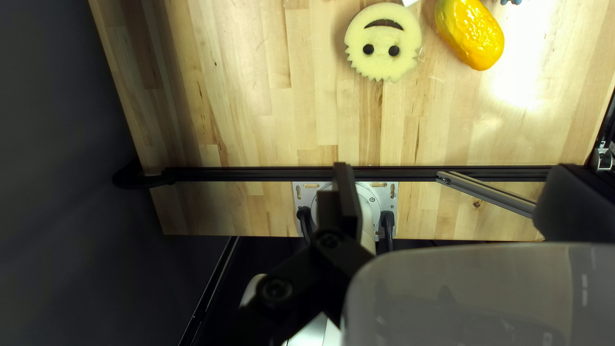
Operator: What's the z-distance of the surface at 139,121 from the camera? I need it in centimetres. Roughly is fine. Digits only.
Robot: 60
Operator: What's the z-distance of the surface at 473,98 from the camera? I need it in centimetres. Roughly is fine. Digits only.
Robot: 51
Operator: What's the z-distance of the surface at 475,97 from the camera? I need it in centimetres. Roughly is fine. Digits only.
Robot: 51
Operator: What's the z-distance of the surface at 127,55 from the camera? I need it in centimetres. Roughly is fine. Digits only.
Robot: 54
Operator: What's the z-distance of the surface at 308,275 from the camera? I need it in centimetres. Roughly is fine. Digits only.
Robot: 10
